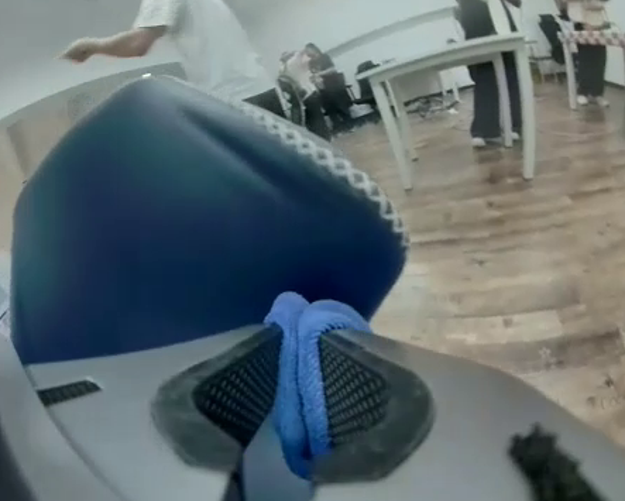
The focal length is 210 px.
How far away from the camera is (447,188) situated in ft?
3.697

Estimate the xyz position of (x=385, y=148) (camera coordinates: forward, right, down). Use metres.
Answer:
(1.997, 0.777, -1.035)

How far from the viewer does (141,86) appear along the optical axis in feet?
0.372

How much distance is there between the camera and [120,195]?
0.120 metres

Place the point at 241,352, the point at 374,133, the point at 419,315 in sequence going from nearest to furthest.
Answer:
the point at 241,352 → the point at 419,315 → the point at 374,133

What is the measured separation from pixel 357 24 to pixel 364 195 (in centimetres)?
440.5

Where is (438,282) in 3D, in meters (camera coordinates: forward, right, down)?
(0.769, 0.483, 0.134)

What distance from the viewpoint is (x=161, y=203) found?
124 mm

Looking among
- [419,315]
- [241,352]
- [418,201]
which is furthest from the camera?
[418,201]

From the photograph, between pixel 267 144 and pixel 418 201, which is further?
pixel 418 201

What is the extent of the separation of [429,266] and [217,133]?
919 millimetres

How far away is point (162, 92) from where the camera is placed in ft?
0.382

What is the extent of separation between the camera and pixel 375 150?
6.800ft

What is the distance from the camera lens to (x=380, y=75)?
2.790ft

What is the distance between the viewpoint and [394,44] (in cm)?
250.3

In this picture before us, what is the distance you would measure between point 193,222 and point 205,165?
38 millimetres

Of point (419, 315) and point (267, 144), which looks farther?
point (419, 315)

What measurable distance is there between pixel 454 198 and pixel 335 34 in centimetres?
376.3

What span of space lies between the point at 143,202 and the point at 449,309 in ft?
2.780

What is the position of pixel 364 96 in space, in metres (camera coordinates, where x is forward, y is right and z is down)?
(3.072, 0.947, -2.630)

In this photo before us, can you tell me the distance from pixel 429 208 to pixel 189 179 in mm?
1223

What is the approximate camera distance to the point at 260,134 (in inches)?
4.62

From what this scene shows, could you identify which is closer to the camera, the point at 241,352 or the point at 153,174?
the point at 241,352
